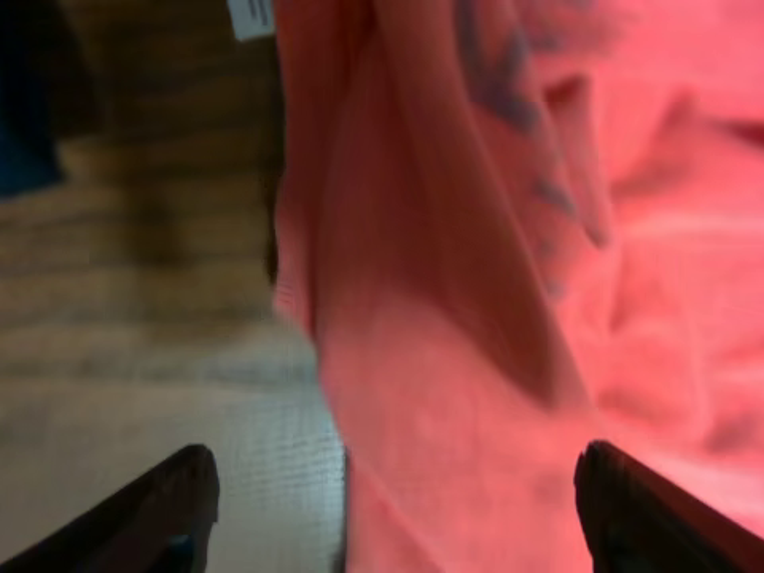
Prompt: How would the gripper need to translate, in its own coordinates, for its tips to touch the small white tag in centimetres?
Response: left 3.4 centimetres, up 7.3 centimetres, forward 6.2 centimetres

